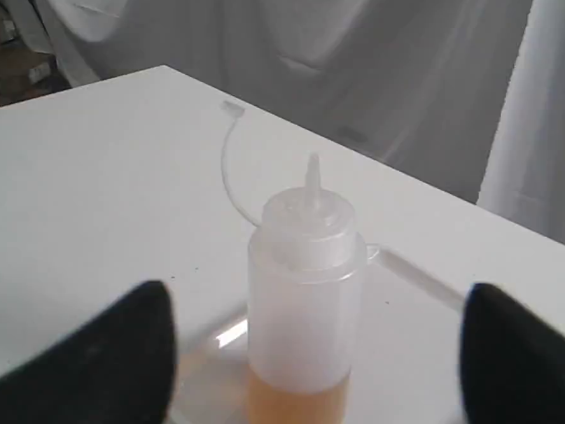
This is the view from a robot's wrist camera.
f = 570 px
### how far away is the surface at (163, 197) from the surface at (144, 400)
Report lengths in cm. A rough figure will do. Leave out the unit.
56

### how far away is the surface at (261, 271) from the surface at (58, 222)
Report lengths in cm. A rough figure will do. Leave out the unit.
33

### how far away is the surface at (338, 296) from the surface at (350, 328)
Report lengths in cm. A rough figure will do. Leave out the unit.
4

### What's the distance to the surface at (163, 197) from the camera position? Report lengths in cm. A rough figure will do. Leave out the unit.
62

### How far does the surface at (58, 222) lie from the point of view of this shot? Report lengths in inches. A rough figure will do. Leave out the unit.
22

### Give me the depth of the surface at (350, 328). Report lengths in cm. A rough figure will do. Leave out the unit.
34

